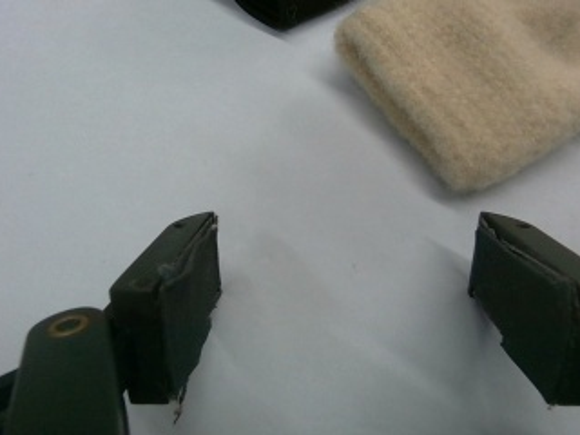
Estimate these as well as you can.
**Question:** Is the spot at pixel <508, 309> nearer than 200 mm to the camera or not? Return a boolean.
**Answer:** True

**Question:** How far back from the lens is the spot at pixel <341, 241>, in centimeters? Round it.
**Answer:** Looks like 12 cm.

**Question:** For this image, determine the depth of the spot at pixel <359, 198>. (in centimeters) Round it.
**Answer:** Looks like 13 cm.

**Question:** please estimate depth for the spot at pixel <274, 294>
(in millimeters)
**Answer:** Close to 117 mm.

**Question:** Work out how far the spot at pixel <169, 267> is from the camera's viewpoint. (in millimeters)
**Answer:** Depth: 70 mm.

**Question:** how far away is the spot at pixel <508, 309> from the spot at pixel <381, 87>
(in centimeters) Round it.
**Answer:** Straight line: 8 cm.

